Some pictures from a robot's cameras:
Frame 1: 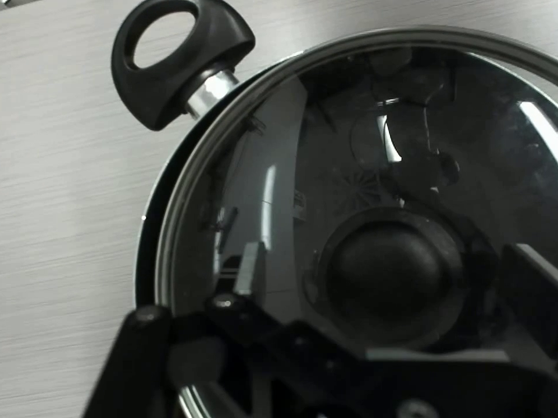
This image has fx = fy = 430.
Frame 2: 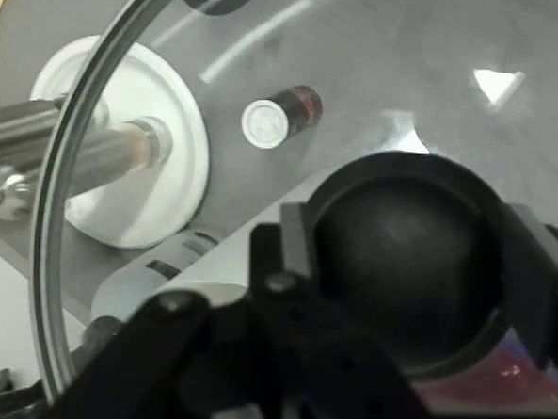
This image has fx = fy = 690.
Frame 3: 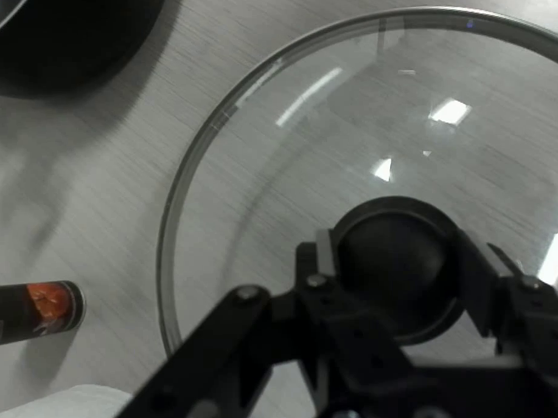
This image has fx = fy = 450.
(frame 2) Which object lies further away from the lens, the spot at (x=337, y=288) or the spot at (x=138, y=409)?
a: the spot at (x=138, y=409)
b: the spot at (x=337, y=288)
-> b: the spot at (x=337, y=288)
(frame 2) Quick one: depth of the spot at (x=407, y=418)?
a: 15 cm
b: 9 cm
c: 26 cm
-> b: 9 cm
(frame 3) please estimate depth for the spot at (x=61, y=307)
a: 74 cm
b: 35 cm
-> b: 35 cm
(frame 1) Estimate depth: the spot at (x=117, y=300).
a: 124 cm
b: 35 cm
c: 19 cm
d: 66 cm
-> b: 35 cm
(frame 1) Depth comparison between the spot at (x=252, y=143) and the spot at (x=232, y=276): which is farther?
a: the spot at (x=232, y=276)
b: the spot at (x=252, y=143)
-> b: the spot at (x=252, y=143)
